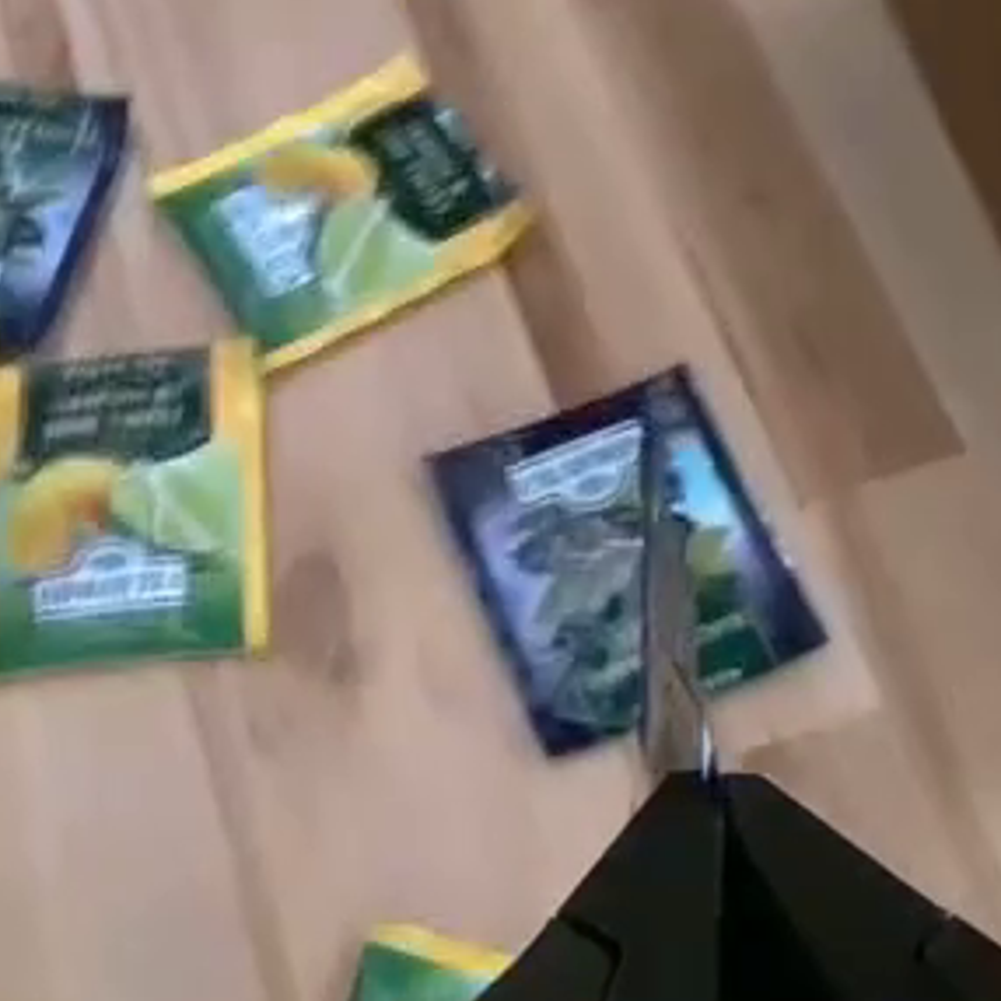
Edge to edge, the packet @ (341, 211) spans 7.3 cm.
